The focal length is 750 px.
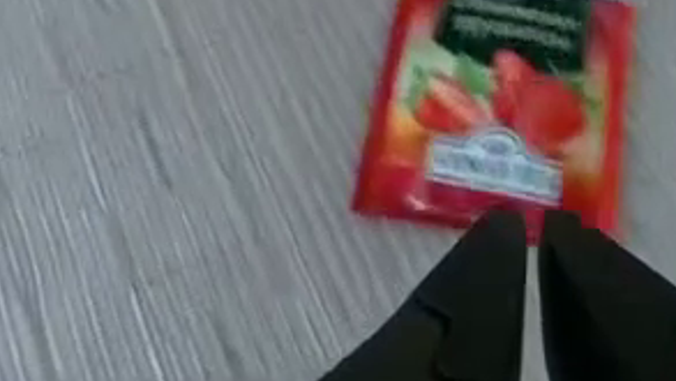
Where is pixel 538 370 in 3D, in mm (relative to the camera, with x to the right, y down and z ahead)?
(45, 41, 167)

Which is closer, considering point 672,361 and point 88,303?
point 672,361

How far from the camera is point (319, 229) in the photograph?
0.594 ft

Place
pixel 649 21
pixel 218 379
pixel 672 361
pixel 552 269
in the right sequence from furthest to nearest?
pixel 649 21, pixel 218 379, pixel 552 269, pixel 672 361

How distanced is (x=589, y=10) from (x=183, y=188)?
4.51 inches

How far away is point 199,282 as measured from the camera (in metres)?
0.178

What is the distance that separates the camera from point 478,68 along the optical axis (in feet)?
0.618

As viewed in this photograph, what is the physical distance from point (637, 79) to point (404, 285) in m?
0.085

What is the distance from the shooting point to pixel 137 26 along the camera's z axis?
0.201m

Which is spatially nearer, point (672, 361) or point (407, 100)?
point (672, 361)

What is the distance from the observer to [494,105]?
18.5 cm

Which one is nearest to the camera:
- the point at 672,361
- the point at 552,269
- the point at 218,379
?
the point at 672,361

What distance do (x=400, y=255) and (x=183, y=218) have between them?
0.167ft

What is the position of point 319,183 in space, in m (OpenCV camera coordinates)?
(-0.004, -0.002, 0.185)

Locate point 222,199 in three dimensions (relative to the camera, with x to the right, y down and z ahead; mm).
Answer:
(-26, 2, 185)

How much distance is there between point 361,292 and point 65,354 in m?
0.063

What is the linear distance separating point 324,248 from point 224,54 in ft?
0.190

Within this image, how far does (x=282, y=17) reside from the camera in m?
0.201

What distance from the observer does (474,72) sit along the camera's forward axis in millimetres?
188

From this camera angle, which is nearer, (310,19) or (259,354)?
(259,354)

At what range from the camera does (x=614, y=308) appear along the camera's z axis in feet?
0.236

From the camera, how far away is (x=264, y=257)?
179 millimetres

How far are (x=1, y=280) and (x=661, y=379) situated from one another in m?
0.156
